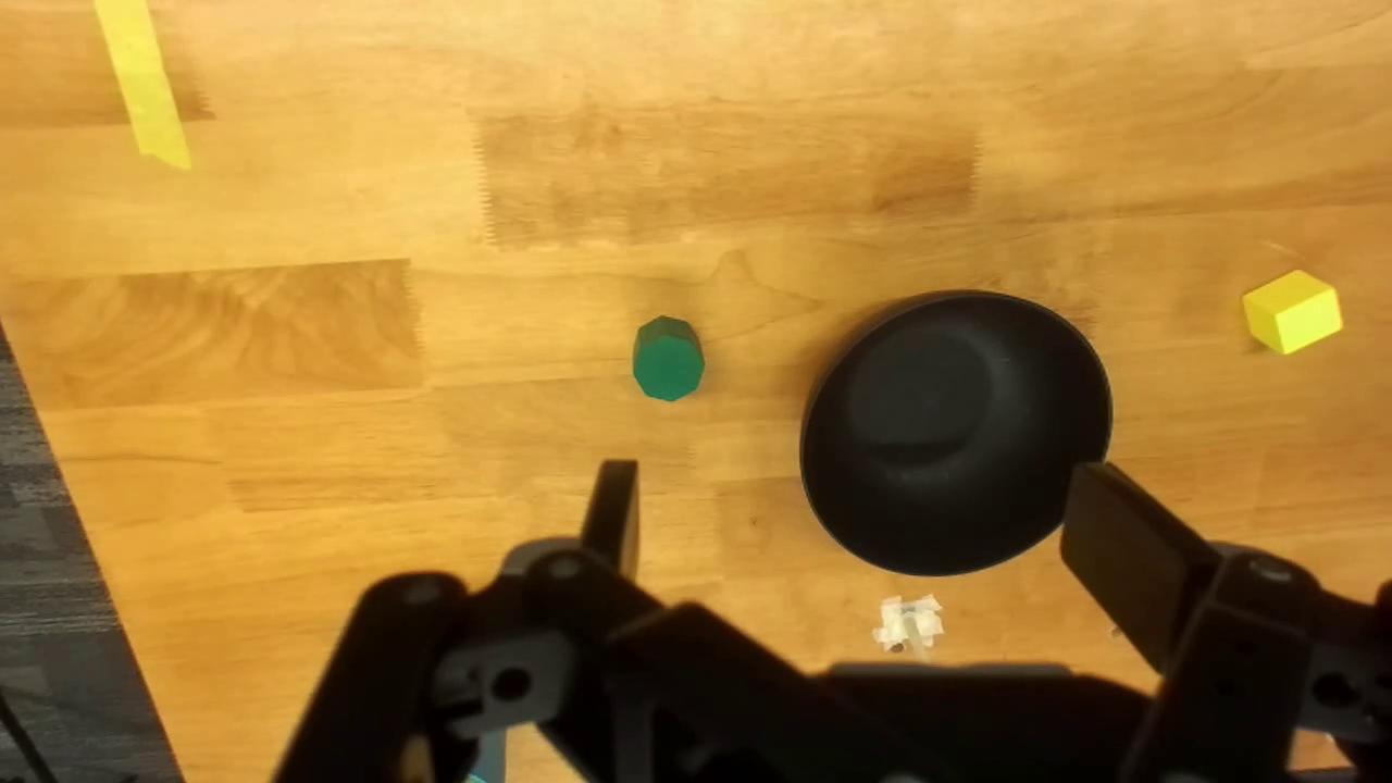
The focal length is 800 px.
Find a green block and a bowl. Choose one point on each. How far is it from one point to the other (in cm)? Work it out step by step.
Green block: at (668, 362), depth: about 43.2 cm
Bowl: at (958, 446), depth: about 50.2 cm
Difference across the image: about 18.7 cm
Depth difference = 50.2 - 43.2 = 7.0 cm
Straight-line distance = sqrt(difference across the image^2 + depth difference^2) = sqrt(18.7^2 + 7.0^2) = 20.0 cm
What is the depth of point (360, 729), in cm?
8.4
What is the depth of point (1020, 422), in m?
0.483
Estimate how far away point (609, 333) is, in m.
0.466
